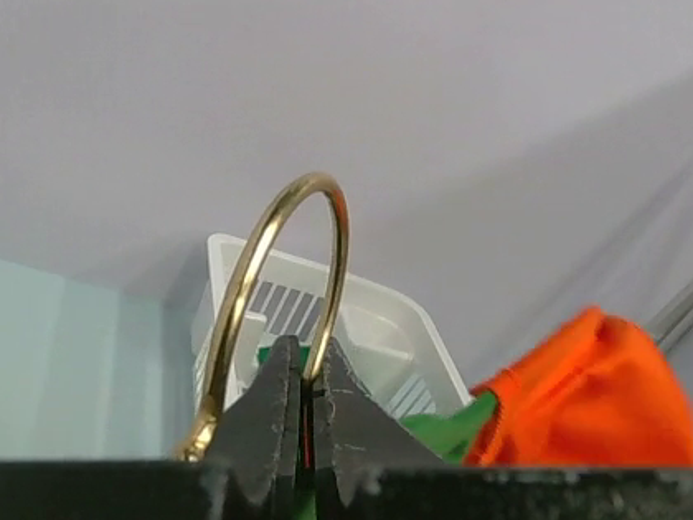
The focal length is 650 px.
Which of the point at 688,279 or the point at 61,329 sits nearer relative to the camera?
the point at 61,329

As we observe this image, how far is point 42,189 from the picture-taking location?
0.732m

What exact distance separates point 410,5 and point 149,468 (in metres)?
0.730

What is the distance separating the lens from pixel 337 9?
0.688m

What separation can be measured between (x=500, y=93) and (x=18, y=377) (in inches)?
24.72

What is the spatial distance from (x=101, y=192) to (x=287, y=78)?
0.257m

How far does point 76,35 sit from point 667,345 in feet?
3.239

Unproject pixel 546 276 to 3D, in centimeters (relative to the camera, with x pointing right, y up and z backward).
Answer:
(29.6, -2.5, -96.9)

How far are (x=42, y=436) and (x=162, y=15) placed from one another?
17.22 inches

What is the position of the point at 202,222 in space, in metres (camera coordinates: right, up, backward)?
(-0.181, 0.047, -0.797)

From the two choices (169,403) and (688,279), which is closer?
(169,403)

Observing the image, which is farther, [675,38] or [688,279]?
[688,279]

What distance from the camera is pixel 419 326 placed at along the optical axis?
858 mm

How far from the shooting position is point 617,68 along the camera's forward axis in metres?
0.797

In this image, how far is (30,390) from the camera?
25.16 inches

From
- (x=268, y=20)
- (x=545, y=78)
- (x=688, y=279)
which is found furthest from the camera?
(x=688, y=279)

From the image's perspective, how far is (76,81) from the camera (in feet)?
2.212

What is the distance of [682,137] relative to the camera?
875 millimetres

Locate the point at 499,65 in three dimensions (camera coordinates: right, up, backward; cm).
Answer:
(17.7, 22.6, -76.2)

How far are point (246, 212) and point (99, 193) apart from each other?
0.176 meters

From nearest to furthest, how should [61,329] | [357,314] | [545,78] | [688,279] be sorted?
[61,329] → [545,78] → [357,314] → [688,279]

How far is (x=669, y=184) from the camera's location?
3.001ft

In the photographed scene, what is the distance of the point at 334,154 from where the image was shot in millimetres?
783
